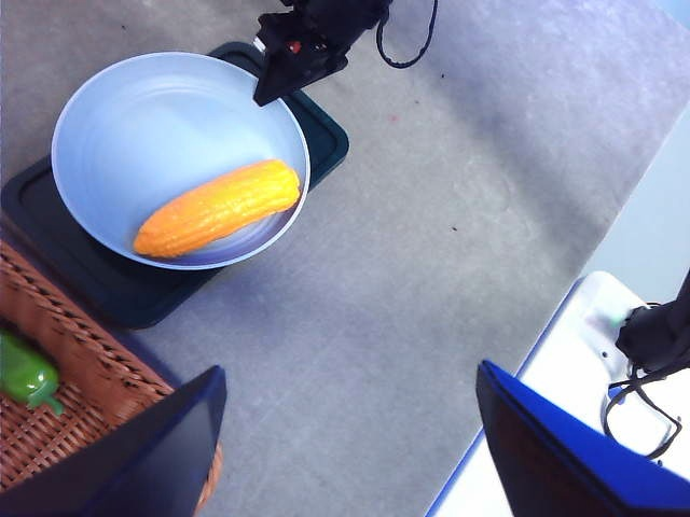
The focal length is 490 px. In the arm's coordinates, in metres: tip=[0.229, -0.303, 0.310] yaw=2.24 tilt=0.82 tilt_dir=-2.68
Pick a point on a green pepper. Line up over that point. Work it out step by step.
Green pepper: pixel (27, 377)
Spot straight below the gripper: (275, 454)
Offset right in the picture ≈ -0.164 m
Offset up in the picture ≈ 0.041 m
Picture right, in the arm's axes = (cos(yaw), sin(yaw)) = (cos(2.24), sin(2.24)) = (-0.620, 0.784)
Picture up, in the arm's axes = (-sin(yaw), cos(yaw)) = (-0.784, -0.620)
Move = offset right * picture right + offset up * picture up = -0.164 * (-0.620, 0.784) + 0.041 * (-0.784, -0.620) = (0.070, -0.154) m
Goal = tip + move = (0.229, -0.303) + (0.070, -0.154) = (0.299, -0.457) m
Distance to move = sqrt(0.070^2 + (-0.154)^2) = 0.169 m
Lined up already (within 0.02 m)? 0.169 >= 0.02, so no
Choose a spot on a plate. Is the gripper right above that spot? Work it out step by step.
Plate: pixel (162, 119)
Spot straight below the gripper: (275, 454)
Offset right in the picture ≈ -0.123 m
Offset up in the picture ≈ 0.283 m
Picture right, in the arm's axes = (cos(yaw), sin(yaw)) = (cos(2.24), sin(2.24)) = (-0.620, 0.784)
Picture up, in the arm's axes = (-sin(yaw), cos(yaw)) = (-0.784, -0.620)
Move = offset right * picture right + offset up * picture up = -0.123 * (-0.620, 0.784) + 0.283 * (-0.784, -0.620) = (-0.146, -0.272) m
Goal = tip + move = (0.229, -0.303) + (-0.146, -0.272) = (0.083, -0.575) m
Distance to move = sqrt((-0.146)^2 + (-0.272)^2) = 0.309 m
Lined up (within 0.02 m)? 0.309 >= 0.02, so no
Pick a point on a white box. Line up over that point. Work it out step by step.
White box: pixel (588, 355)
Spot straight below the gripper: (275, 454)
Offset right in the picture ≈ 0.298 m
Offset up in the picture ≈ 0.095 m
Picture right, in the arm's axes = (cos(yaw), sin(yaw)) = (cos(2.24), sin(2.24)) = (-0.620, 0.784)
Picture up, in the arm's axes = (-sin(yaw), cos(yaw)) = (-0.784, -0.620)
Move = offset right * picture right + offset up * picture up = 0.298 * (-0.620, 0.784) + 0.095 * (-0.784, -0.620) = (-0.259, 0.175) m
Goal = tip + move = (0.229, -0.303) + (-0.259, 0.175) = (-0.030, -0.128) m
Distance to move = sqrt((-0.259)^2 + 0.175^2) = 0.313 m
Lined up already (within 0.02 m)? 0.313 >= 0.02, so no
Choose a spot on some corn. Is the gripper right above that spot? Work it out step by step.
Corn: pixel (216, 207)
Spot straight below the gripper: (275, 454)
Offset right in the picture ≈ -0.063 m
Offset up in the picture ≈ 0.181 m
Picture right, in the arm's axes = (cos(yaw), sin(yaw)) = (cos(2.24), sin(2.24)) = (-0.620, 0.784)
Picture up, in the arm's axes = (-sin(yaw), cos(yaw)) = (-0.784, -0.620)
Move = offset right * picture right + offset up * picture up = -0.063 * (-0.620, 0.784) + 0.181 * (-0.784, -0.620) = (-0.103, -0.162) m
Goal = tip + move = (0.229, -0.303) + (-0.103, -0.162) = (0.126, -0.465) m
Distance to move = sqrt((-0.103)^2 + (-0.162)^2) = 0.192 m
Lined up (within 0.02 m)? 0.192 >= 0.02, so no
